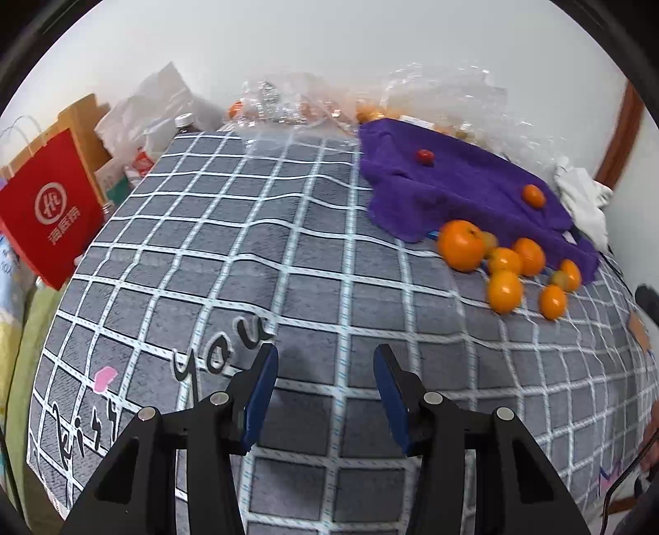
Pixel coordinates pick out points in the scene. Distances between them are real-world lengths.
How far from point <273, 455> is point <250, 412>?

approximately 5.7 centimeters

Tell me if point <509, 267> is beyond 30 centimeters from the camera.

nope

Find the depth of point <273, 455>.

approximately 10.5 centimeters

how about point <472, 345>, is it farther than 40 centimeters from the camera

nope

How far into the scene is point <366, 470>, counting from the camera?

approximately 10.4 centimeters

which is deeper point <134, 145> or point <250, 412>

point <134, 145>

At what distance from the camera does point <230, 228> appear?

approximately 19.0 centimeters

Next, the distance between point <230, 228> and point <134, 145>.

approximately 39.8 centimeters

